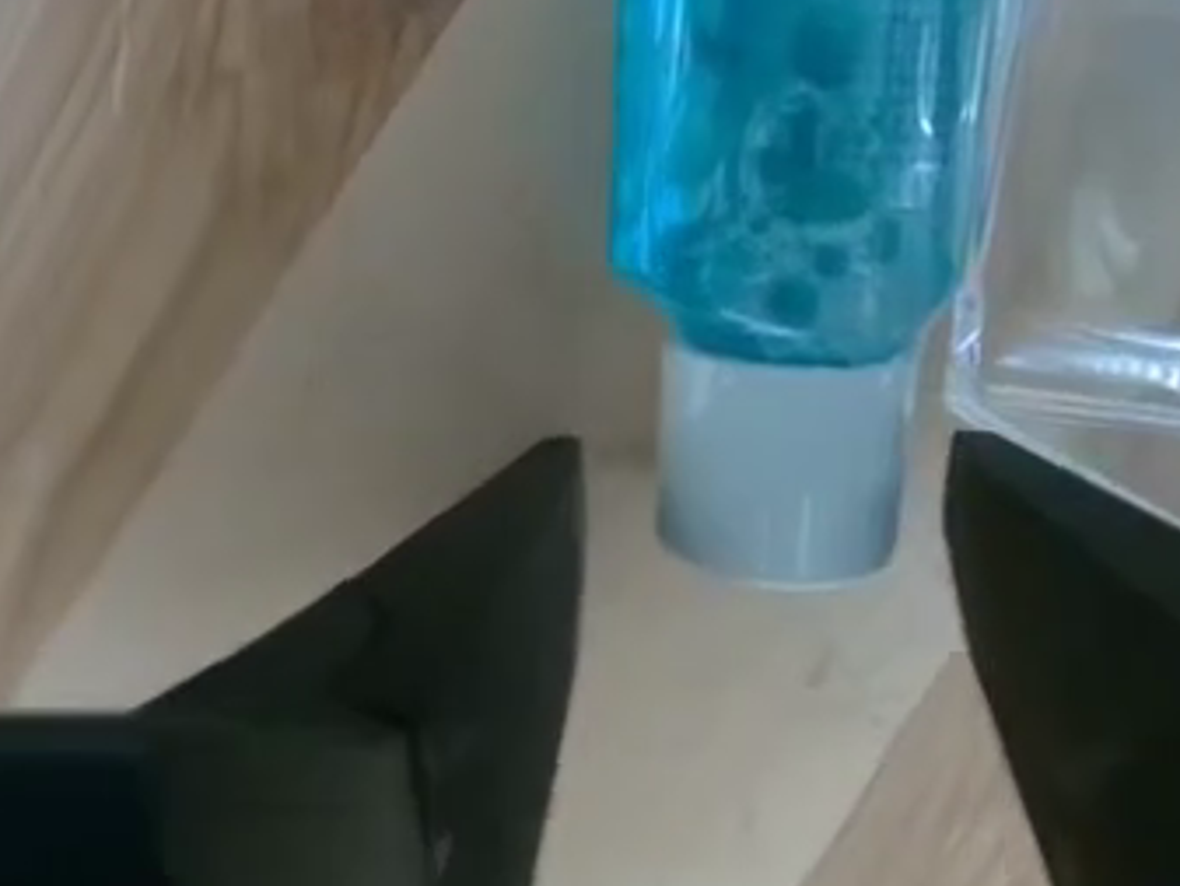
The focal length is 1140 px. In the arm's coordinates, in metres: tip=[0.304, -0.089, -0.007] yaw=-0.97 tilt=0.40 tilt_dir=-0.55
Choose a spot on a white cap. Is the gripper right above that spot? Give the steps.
White cap: at (782, 432)
Where the gripper would land: (781, 481)
Gap right in the image: about -0.006 m
Gap up in the image: about 0.009 m
Image right, in the arm's axes = (cos(yaw), sin(yaw)) = (cos(-0.97), sin(-0.97)) = (0.565, -0.825)
Image up, in the arm's axes = (-sin(yaw), cos(yaw)) = (0.825, 0.565)
Move = gap right * image right + gap up * image up = -0.006 * (0.565, -0.825) + 0.009 * (0.825, 0.565) = (0.004, 0.010) m
Target = tip + move = (0.304, -0.089) + (0.004, 0.010) = (0.308, -0.079) m
Length of the move = sqrt(0.004^2 + 0.010^2) = 0.011 m
Lined up (within 0.02 m)? 0.011 < 0.02, so yes
